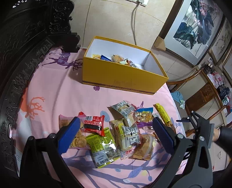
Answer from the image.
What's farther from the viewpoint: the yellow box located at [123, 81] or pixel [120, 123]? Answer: yellow box located at [123, 81]
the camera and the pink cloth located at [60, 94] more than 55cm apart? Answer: Nope
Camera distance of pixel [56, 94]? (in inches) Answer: 10.5
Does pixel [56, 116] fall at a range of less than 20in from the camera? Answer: Yep
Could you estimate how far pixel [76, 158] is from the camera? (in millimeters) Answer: 175
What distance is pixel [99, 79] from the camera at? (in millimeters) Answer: 313
